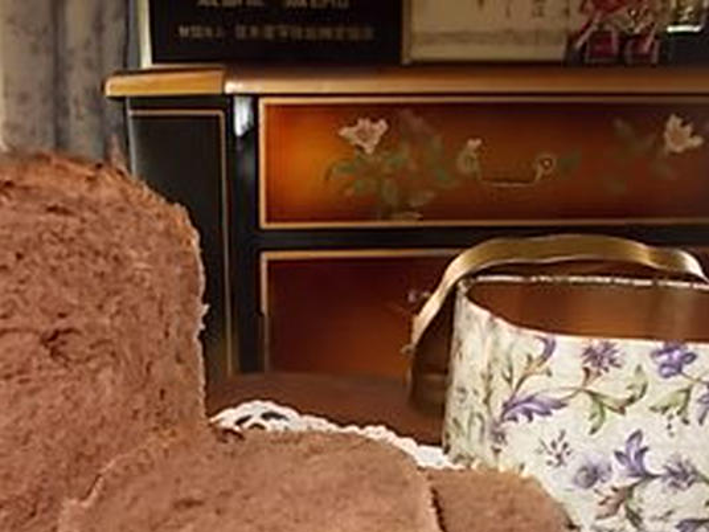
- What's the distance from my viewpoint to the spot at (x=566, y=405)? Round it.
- 75 centimeters
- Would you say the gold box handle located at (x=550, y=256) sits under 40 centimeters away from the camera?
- nope
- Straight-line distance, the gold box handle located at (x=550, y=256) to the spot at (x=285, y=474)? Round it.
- 16 centimeters
